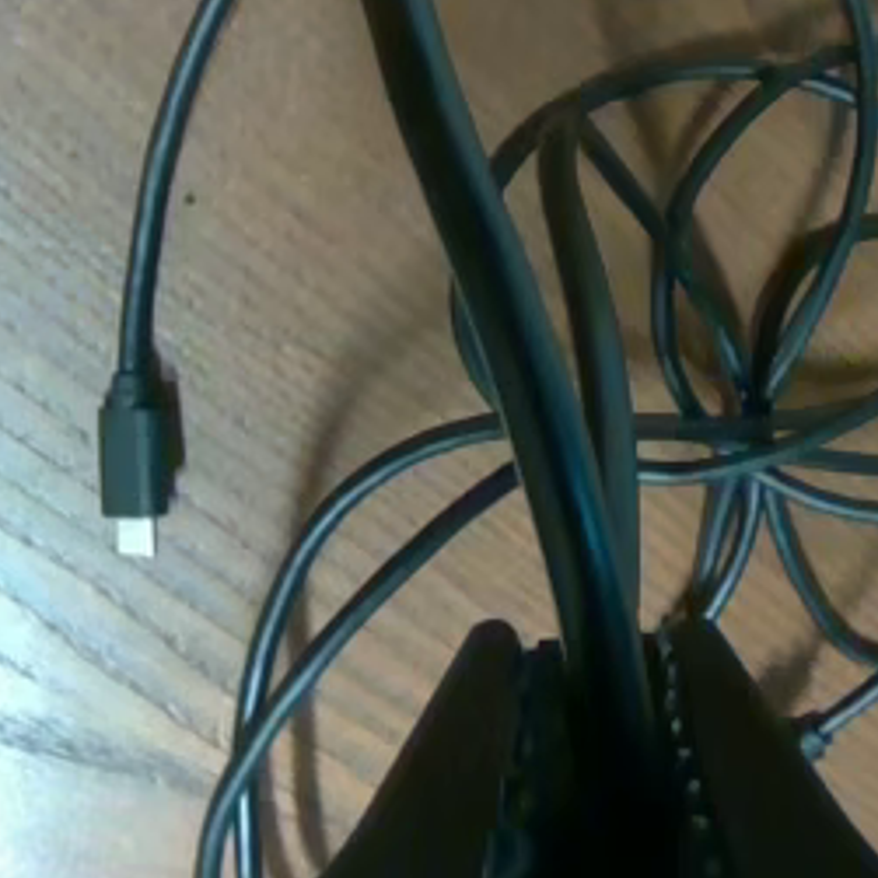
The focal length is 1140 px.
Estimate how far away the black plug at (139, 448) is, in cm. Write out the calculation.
Real size ≈ 3.5 cm
Edges: (139, 372), (139, 554)
Apparent size = 554 - 372 = 182 px
Depth = focal length × real size / apparent size = 1140 × 3.5 / 182 = 21.9 cm
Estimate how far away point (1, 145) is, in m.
0.19
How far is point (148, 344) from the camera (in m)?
0.20
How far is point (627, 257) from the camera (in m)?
0.24
